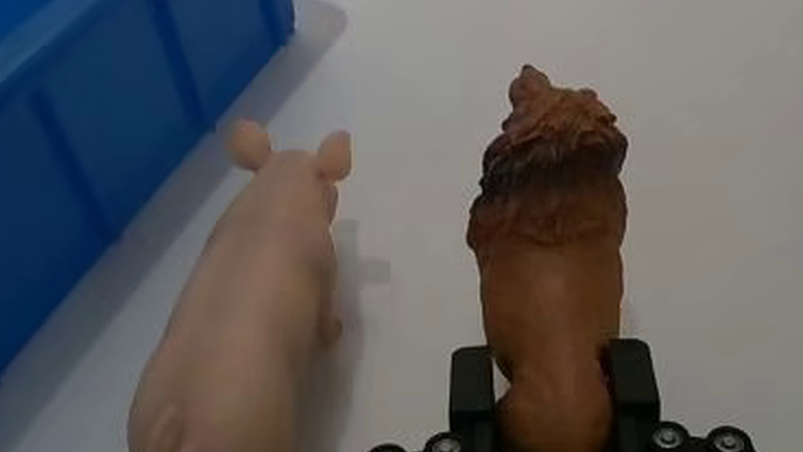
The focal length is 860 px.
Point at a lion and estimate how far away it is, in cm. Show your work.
Location: (548, 258)
Opposite edges: (481, 303), (620, 310)
Size in pixels = sqrt((620 - 481)^2 + (310 - 303)^2) = 139 px
Physical size: about 2.7 cm
Distance from the camera = focal length * physical size / size in pixels = 860 * 2.7 / 139 = 16.7 cm
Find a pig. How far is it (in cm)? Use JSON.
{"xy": [245, 304], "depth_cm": 16.9}
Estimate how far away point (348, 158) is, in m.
0.213
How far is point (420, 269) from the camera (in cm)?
24.1
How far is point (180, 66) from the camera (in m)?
0.248
